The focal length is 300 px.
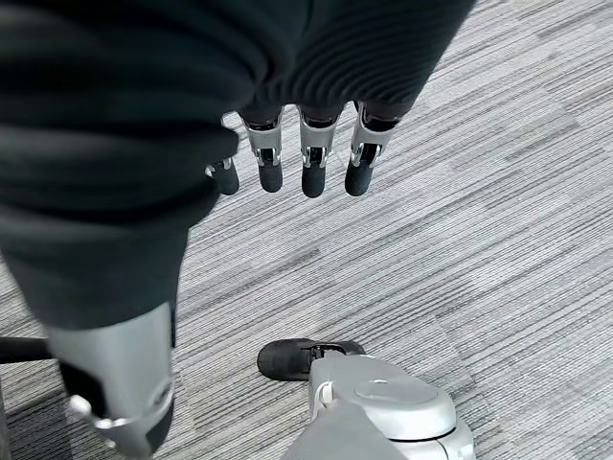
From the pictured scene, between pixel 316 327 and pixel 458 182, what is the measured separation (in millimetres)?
387

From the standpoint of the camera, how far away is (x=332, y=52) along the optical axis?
7.5cm

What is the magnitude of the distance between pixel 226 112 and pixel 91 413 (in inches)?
2.95

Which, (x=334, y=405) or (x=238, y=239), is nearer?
(x=334, y=405)

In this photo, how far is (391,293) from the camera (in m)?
0.54

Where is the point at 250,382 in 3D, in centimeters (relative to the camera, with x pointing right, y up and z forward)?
(-7.3, -23.9, 52.0)

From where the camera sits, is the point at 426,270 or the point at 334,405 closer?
the point at 334,405

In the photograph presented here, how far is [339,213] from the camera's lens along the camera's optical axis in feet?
1.92

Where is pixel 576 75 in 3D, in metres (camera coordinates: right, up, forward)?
(0.602, 0.357, 0.636)

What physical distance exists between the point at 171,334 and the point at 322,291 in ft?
1.56

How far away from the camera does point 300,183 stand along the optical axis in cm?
61.1

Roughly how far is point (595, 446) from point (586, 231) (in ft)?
1.14

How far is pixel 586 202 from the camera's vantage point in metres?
0.55

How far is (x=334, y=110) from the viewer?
116mm

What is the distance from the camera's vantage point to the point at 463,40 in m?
0.70

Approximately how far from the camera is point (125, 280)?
6.0 cm

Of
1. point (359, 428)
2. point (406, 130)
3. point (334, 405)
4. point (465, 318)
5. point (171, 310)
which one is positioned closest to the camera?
point (171, 310)
